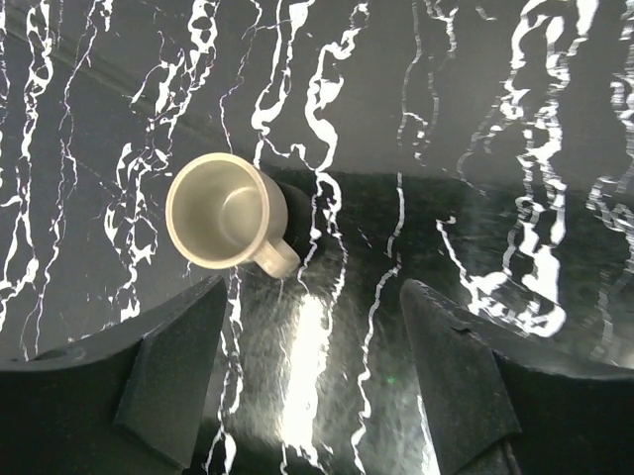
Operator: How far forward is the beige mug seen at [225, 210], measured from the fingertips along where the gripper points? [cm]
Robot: 10.8 centimetres from the fingertips.
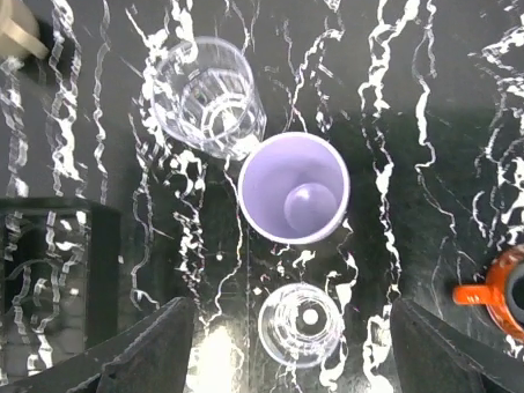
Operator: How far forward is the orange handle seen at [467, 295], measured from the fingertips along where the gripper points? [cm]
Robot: 11.4 centimetres from the fingertips.
